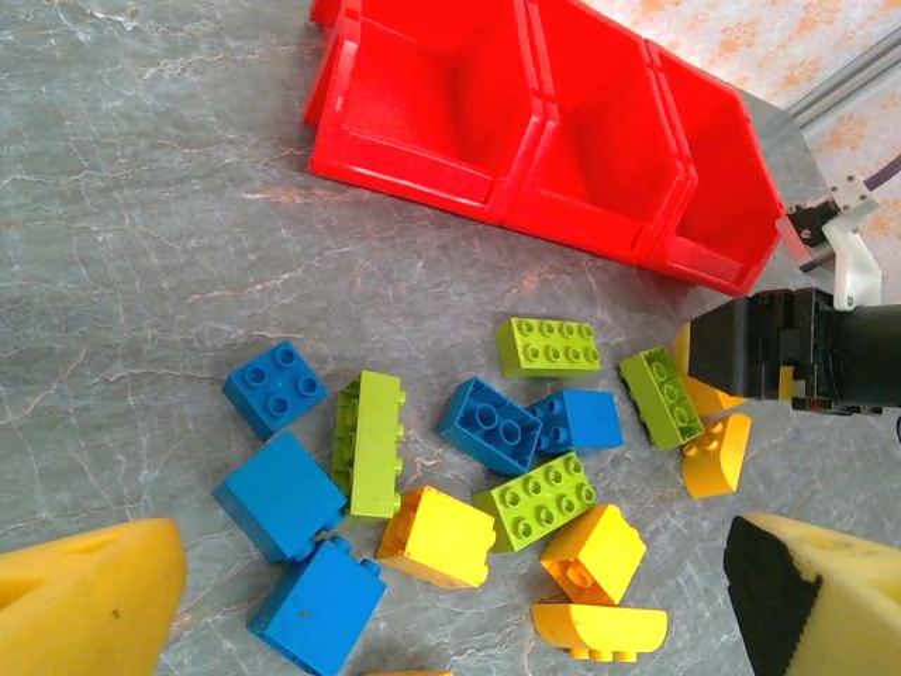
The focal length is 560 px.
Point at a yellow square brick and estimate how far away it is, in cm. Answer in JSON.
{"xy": [439, 538], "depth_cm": 23.8}
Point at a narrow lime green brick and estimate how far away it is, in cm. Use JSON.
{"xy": [539, 348], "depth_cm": 32.7}
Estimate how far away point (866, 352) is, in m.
0.290
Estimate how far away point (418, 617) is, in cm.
25.2
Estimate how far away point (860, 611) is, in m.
0.063
